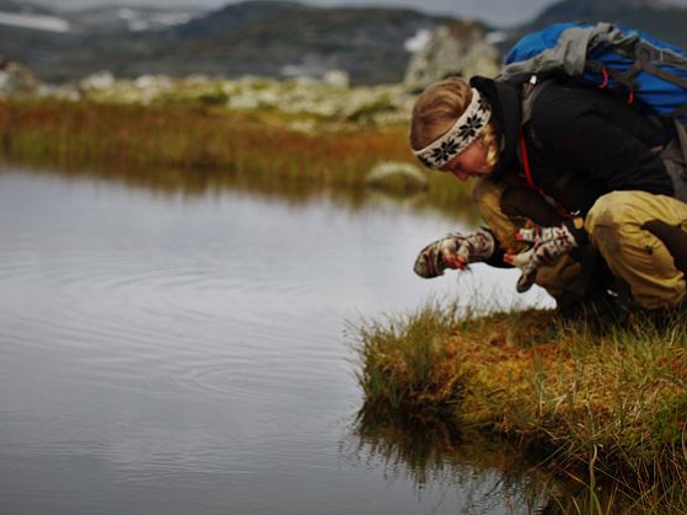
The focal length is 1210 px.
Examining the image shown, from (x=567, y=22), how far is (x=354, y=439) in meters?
1.90

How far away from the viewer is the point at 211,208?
11.4 metres

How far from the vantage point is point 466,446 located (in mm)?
4364

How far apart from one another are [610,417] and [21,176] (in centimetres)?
1015

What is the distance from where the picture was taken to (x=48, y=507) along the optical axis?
3362mm

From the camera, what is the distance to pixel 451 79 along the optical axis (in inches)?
177

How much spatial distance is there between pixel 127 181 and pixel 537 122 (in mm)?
9711

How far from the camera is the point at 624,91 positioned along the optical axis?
461 centimetres

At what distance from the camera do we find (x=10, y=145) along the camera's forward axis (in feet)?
57.4

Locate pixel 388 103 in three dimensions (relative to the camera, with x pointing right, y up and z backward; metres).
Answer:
(1.12, 3.77, -29.57)

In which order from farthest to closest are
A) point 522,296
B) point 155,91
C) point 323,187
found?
point 155,91 → point 323,187 → point 522,296

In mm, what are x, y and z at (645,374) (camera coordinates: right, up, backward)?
(1090, -421, -4336)

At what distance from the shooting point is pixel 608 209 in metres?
4.55

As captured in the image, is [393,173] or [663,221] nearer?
[663,221]

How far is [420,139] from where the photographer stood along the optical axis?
4420 mm

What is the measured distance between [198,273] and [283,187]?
283 inches

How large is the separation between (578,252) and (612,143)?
493 millimetres

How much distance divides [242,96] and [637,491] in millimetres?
29588

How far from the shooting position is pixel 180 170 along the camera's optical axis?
16080mm

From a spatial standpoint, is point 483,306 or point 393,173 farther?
point 393,173

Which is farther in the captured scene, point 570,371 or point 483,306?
point 483,306

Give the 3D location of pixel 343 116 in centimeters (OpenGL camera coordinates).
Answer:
(0, 336, -2869)

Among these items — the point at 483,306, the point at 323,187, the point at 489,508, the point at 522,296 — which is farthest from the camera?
the point at 323,187
